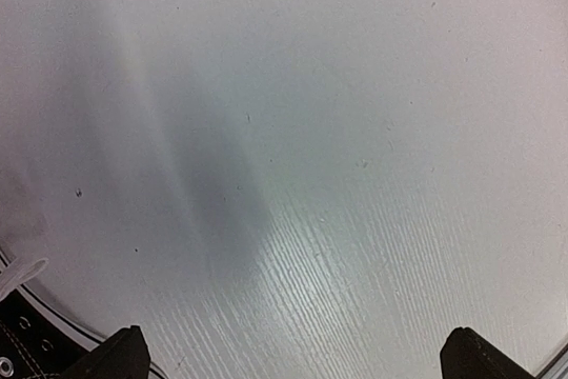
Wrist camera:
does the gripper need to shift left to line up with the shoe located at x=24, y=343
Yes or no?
yes

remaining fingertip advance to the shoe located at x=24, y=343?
It's 1.4 centimeters.

